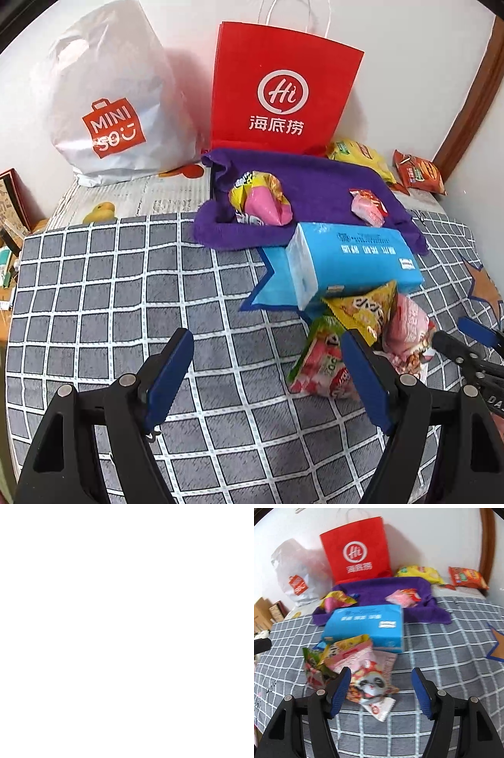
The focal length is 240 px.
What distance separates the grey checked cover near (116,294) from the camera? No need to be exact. 24 centimetres
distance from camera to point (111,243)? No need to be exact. 27 centimetres
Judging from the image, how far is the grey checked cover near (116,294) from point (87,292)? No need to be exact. 4 centimetres
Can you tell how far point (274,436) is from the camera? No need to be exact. 16 centimetres
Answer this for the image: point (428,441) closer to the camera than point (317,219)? yes
